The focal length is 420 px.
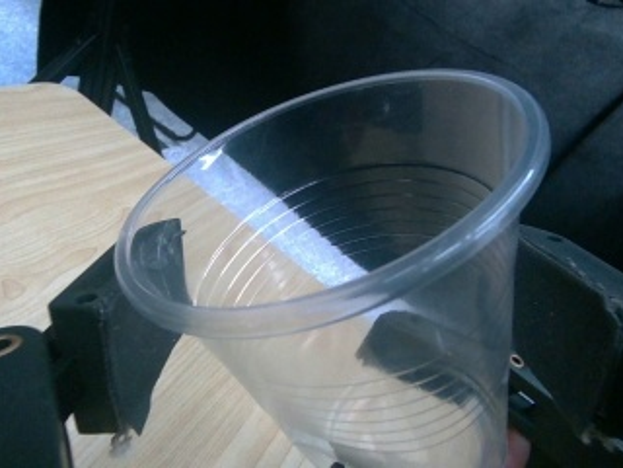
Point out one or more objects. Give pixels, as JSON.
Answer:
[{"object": "clear cup", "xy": [345, 283]}]

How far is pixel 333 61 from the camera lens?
1082 mm

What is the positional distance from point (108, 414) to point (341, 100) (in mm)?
85

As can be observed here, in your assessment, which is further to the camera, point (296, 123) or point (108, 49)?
point (108, 49)

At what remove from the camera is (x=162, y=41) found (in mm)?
1318

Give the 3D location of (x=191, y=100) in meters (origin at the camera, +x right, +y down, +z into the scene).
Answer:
(-0.386, -0.429, 1.343)

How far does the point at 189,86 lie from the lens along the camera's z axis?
4.355ft

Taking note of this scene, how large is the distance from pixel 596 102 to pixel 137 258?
1.012 m

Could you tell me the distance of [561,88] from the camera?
873 mm

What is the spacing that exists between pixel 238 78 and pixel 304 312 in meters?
1.284

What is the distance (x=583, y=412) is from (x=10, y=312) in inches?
10.33

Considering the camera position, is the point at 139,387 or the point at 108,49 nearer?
the point at 139,387

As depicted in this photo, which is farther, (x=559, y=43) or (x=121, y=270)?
(x=559, y=43)

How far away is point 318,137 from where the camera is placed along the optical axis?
4.56 inches

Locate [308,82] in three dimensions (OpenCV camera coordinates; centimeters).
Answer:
(-0.9, -40.5, 113.0)

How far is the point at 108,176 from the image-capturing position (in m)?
0.341

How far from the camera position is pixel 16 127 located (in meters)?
0.331

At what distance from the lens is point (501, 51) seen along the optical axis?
0.910m
